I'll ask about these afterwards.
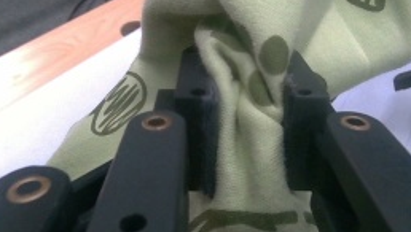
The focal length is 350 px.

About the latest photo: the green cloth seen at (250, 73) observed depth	0.095 meters
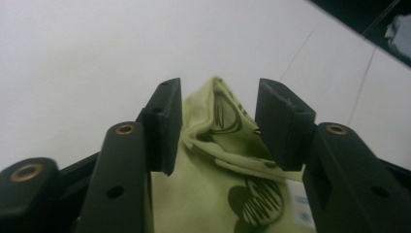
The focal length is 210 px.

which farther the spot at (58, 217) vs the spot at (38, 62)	the spot at (38, 62)
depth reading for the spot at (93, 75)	0.180 meters
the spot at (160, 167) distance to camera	0.085 meters
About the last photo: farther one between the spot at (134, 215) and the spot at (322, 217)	the spot at (322, 217)
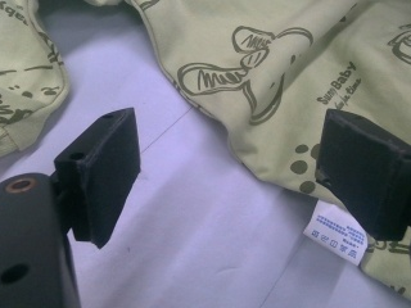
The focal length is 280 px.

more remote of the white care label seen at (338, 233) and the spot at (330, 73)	the spot at (330, 73)
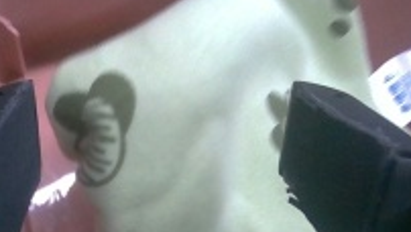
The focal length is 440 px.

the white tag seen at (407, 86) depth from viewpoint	0.217 meters
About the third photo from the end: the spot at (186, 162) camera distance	0.163 meters
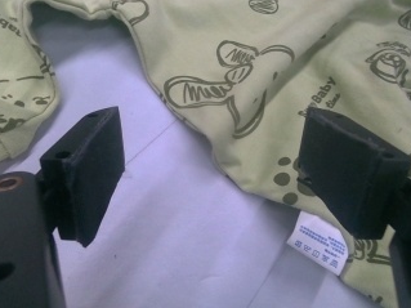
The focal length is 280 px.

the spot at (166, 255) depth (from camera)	0.135 meters
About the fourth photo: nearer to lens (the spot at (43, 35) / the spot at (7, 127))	the spot at (7, 127)
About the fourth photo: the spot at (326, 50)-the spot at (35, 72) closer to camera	the spot at (326, 50)
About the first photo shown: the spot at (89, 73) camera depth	0.442 meters
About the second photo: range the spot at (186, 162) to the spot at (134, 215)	0.117 meters
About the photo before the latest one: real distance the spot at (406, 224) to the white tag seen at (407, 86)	0.146 meters
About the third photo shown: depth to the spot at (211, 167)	0.151 meters
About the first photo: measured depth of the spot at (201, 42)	0.099 meters
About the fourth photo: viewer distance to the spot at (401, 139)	0.088 meters
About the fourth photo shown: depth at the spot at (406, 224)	0.086 meters
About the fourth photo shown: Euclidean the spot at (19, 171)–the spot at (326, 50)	0.116 meters
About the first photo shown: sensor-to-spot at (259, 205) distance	0.092 meters
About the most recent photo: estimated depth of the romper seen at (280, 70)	0.170 meters
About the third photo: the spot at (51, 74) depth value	0.160 meters
